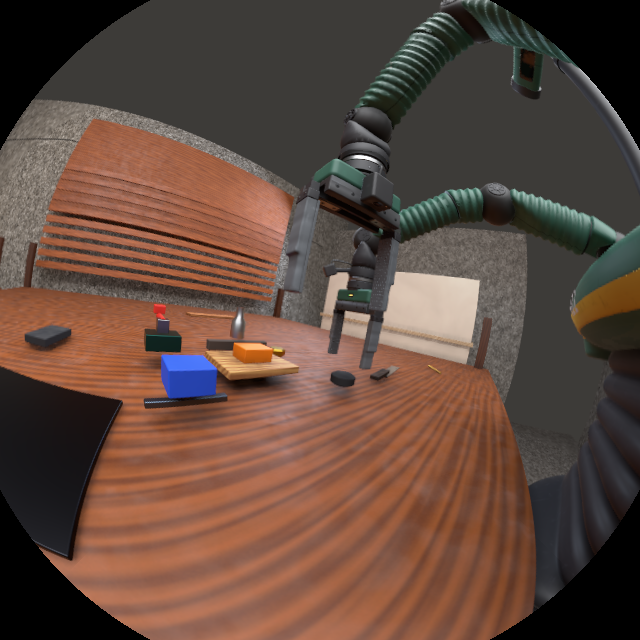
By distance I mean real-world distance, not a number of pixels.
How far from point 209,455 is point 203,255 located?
7.546 feet

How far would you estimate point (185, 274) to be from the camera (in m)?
1.769

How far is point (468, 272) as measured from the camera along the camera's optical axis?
218.4 centimetres

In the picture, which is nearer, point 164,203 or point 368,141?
point 368,141

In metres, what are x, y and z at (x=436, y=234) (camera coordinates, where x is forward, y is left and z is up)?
(2.461, -1.546, 1.135)

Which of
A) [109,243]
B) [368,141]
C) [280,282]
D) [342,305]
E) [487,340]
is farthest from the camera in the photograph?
[280,282]

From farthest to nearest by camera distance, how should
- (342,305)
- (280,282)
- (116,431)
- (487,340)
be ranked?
(280,282)
(487,340)
(342,305)
(116,431)

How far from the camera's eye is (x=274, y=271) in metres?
2.766

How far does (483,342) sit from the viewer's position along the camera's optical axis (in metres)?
1.104

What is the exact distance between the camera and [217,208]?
6.086ft

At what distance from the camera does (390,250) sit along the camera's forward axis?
0.260 meters

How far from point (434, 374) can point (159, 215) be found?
7.682 feet

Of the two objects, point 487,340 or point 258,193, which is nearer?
point 487,340

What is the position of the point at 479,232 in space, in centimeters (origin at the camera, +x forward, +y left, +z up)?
(207.3, -200.1, 109.8)

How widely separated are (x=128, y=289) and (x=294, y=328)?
1.647m

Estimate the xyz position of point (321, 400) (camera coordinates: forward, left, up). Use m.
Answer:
(0.413, -0.003, -0.160)

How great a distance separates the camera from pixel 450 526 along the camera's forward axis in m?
0.113

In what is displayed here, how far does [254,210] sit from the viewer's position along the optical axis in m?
2.194

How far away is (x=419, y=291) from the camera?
1505 mm

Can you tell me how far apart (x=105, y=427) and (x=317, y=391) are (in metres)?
0.399

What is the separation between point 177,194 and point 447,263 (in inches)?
122.13

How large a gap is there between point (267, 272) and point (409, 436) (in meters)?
2.437

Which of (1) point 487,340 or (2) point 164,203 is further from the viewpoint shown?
(2) point 164,203
